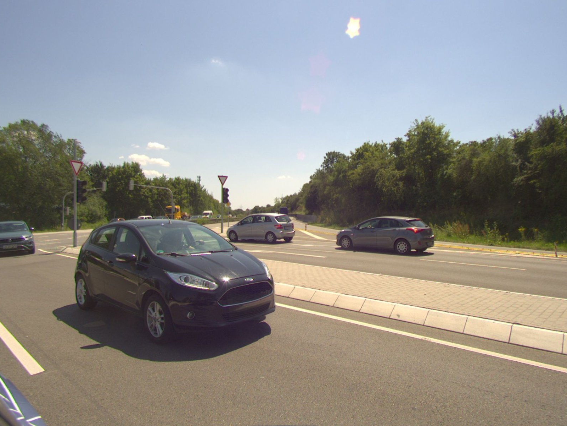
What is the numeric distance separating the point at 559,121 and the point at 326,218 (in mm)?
27707

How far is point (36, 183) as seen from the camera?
164ft

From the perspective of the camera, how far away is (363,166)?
38.8 m

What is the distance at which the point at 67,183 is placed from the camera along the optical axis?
177 ft

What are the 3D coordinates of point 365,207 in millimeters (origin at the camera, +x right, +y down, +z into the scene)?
(10085, -705, 43329)

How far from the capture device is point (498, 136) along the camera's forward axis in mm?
29814

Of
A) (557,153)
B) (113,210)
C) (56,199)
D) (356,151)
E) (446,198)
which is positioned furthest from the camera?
(113,210)

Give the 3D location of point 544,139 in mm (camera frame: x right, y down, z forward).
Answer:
(17256, -4712, 23217)

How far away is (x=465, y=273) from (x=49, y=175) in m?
56.7

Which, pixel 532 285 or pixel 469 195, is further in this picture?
pixel 469 195

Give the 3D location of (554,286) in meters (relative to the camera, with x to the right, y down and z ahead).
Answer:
(5.59, 1.47, 7.25)

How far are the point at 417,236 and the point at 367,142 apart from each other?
33.9m

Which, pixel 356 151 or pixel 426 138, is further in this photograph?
pixel 356 151

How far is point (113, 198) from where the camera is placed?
7027 cm

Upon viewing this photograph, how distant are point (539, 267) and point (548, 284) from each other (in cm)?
320

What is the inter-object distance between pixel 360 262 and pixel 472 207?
72.7 ft

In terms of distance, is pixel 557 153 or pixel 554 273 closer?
pixel 554 273

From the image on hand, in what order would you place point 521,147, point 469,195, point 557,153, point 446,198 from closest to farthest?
point 557,153
point 521,147
point 469,195
point 446,198

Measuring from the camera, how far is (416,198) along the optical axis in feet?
111

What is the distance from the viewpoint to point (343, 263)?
10.9 m

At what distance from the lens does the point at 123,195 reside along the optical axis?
7177 centimetres

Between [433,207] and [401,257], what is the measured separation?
22.3 m

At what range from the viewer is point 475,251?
15023mm
